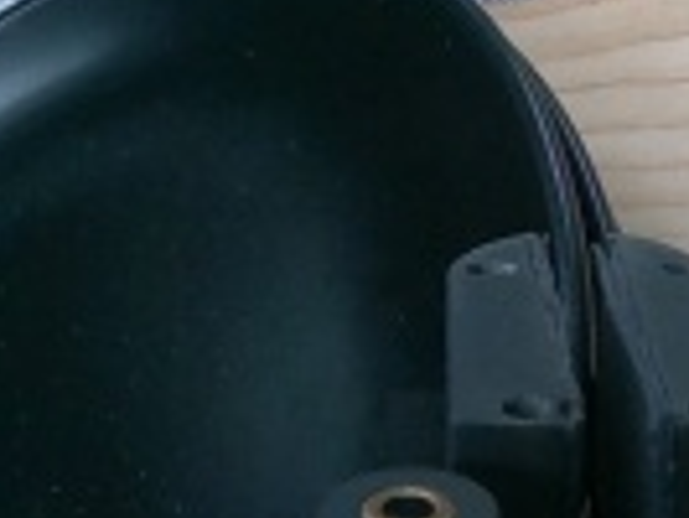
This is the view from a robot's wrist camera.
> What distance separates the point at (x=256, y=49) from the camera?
It's roughly 19.8 centimetres from the lens.
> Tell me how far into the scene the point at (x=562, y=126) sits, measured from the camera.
That's 13.1 centimetres.
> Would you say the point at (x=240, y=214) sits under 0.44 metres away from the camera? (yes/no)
Yes
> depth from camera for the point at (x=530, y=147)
Close to 12.5 centimetres.
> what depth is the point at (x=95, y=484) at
Roughly 18.9 centimetres from the viewpoint.
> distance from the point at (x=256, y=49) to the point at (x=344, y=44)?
About 2.2 centimetres.
